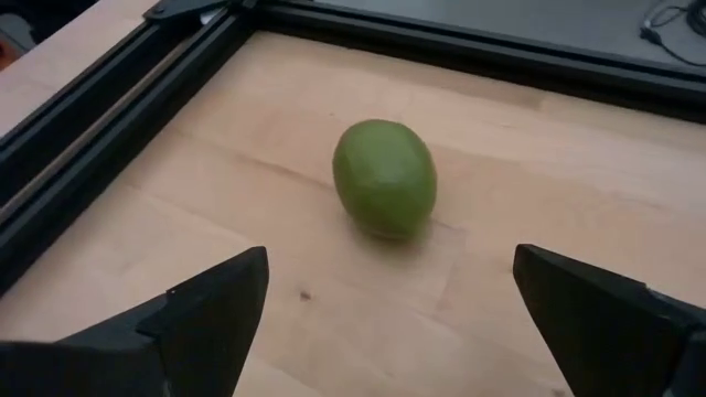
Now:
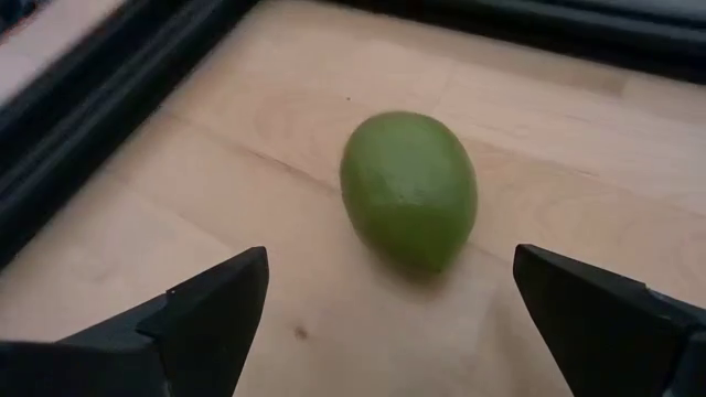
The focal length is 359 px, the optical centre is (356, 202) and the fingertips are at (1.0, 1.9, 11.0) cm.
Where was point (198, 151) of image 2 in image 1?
[203, 160]
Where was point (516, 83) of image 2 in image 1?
[462, 100]
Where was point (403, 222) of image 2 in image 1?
[383, 196]
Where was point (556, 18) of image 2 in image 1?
[489, 52]
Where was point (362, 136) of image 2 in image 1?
[350, 136]
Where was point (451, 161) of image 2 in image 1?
[417, 153]
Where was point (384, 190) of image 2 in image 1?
[368, 173]
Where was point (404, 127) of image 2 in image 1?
[381, 129]
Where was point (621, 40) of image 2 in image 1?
[537, 68]
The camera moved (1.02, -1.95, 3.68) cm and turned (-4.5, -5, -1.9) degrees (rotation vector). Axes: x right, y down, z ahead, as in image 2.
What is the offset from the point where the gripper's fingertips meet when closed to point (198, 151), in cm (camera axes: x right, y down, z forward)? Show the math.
In image 1: (203, 160)
Lens distortion: small
Corrected for the turn = (203, 160) rotated by (4.5, 5, 1.9) degrees = (239, 128)
Disparity in x = 239 - 198 = 41 px
Pixels from centre = 239 - 356 = -117 px
Depth = (focal length * move right - pixels from centre * move ahead) / disparity = (359 * 1.02 - (-117) * 3.68) / 41 = (366.18 - (-430.56)) / 41 = 796.74 / 41 = 19.4 cm
Right of the camera = (x - centre x) * depth / focal length = (198 - 356) * 19.4 / 359 = -8.5 cm
Down from the camera = (y - centre y) * depth / focal length = (151 - 202) * 19.4 / 359 = -2.8 cm
Offset = (right, down, depth) - fingertips = (-8.5, -2.8, 19.4) - (1.0, 1.9, 11.0) = (-9.5, -4.7, 8.4) cm
Between the fingers? no
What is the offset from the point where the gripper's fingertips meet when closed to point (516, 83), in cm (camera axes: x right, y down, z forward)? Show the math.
In image 1: (462, 100)
Lens distortion: small, but the parallax is too slight for a reliable depth
Depth by eye: about 17.0 cm
Right of the camera = (x - centre x) * depth / focal length = (516 - 356) * 17.0 / 359 = 7.6 cm
Down from the camera = (y - centre y) * depth / focal length = (83 - 202) * 17.0 / 359 = -5.6 cm
Offset = (right, down, depth) - fingertips = (7.6, -5.6, 17.0) - (1.0, 1.9, 11.0) = (6.6, -7.5, 6.0) cm
Between the fingers? no
